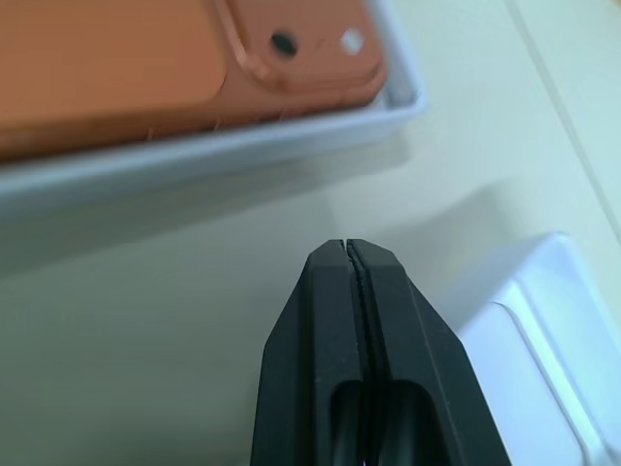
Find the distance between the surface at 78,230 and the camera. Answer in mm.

93

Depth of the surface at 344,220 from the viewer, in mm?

130

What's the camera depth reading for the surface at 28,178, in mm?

81

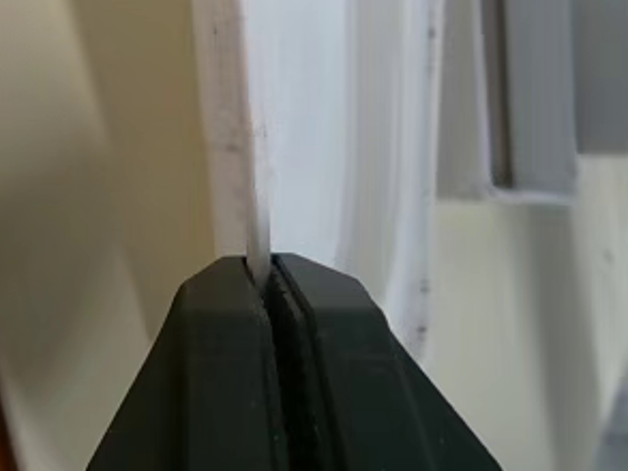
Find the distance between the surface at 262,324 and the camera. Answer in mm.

78

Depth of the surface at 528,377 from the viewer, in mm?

314

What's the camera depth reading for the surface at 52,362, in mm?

104

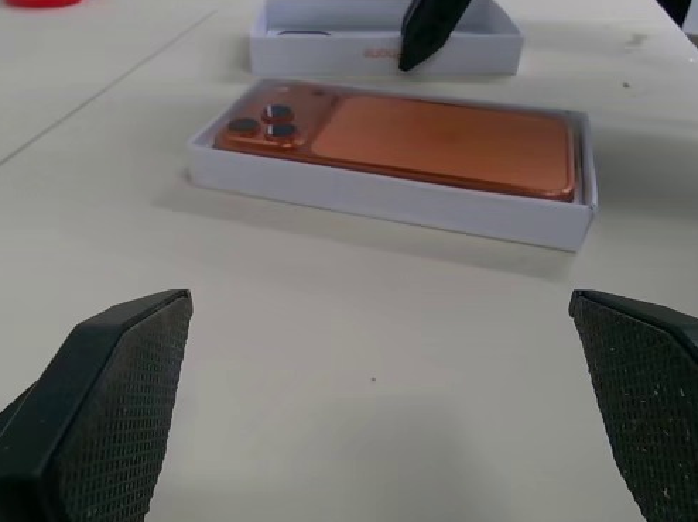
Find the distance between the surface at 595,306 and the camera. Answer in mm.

97

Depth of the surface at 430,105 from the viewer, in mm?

289

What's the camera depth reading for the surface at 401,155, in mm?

243

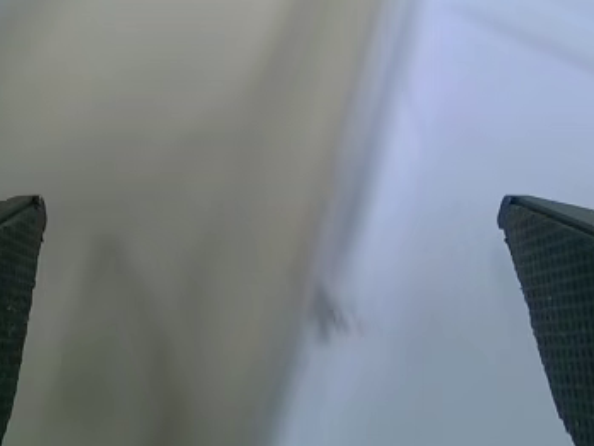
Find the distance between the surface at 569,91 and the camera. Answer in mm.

186

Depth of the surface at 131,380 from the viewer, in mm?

121

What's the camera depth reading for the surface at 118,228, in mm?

131

